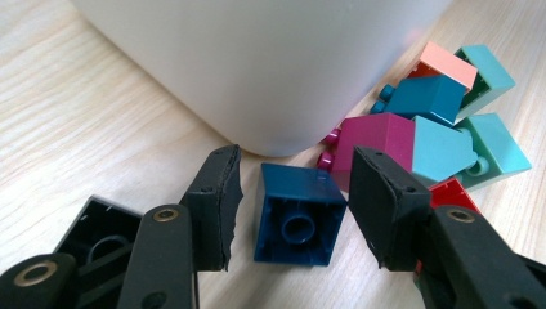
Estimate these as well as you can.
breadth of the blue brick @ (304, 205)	2.8 cm
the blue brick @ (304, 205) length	4.0 cm
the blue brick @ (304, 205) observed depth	9.7 cm
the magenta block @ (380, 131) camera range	12.6 cm
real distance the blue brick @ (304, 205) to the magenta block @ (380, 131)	5.5 cm
